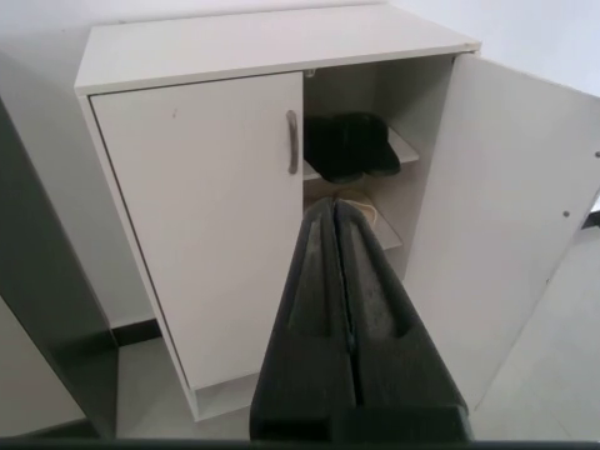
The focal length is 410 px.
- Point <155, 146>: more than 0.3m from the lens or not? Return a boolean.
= True
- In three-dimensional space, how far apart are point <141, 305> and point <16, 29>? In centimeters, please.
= 62.1
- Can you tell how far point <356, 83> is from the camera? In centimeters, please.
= 80.5
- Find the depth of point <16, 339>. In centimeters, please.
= 60.7
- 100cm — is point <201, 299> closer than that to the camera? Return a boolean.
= True
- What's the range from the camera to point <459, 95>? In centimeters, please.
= 59.9
